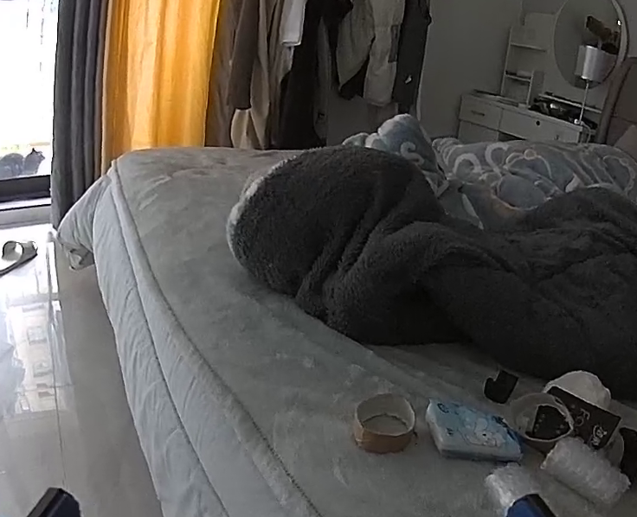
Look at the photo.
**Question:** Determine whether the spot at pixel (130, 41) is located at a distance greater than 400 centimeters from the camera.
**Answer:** no

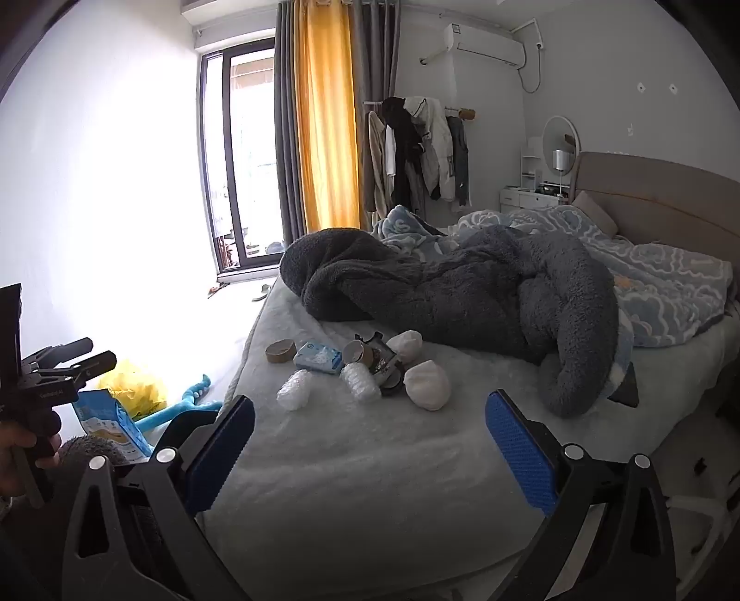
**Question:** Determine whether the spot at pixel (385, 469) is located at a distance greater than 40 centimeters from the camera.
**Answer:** no

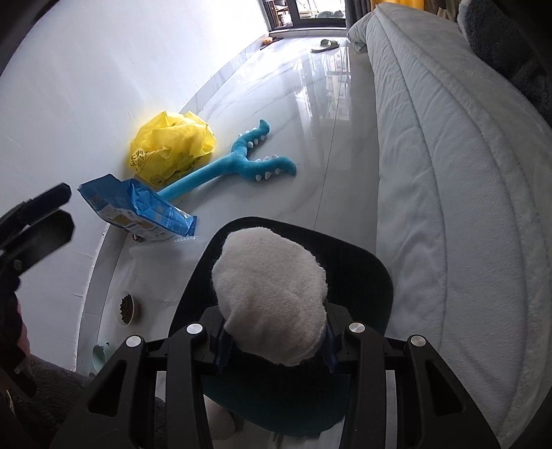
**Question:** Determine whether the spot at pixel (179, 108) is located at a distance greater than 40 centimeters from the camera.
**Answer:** yes

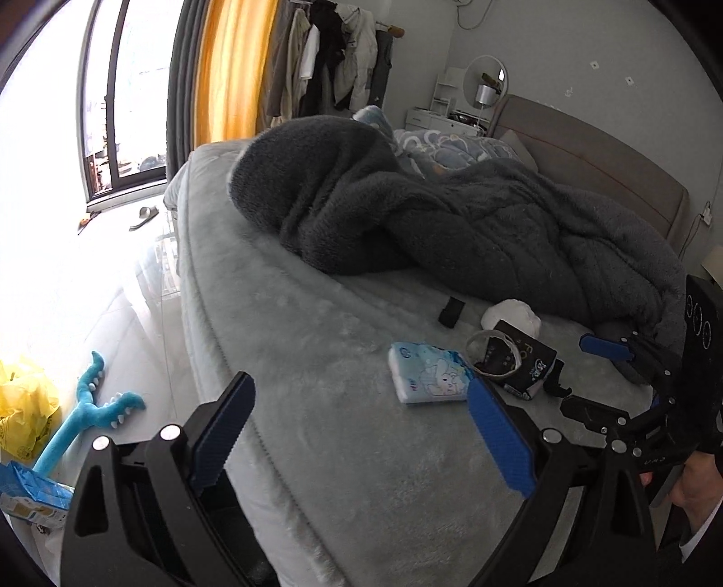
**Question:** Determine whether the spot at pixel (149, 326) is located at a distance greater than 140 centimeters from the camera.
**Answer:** no

